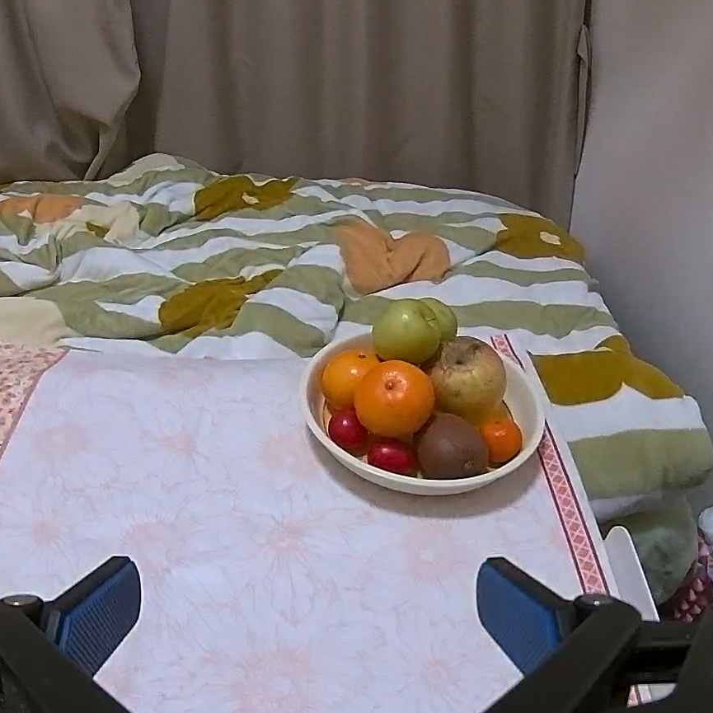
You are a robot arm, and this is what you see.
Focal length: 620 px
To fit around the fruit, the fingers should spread 6.0 cm.
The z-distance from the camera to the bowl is 49.3 cm.
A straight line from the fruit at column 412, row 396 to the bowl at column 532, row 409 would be 12.6 cm long.
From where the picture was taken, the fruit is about 43.8 cm away.
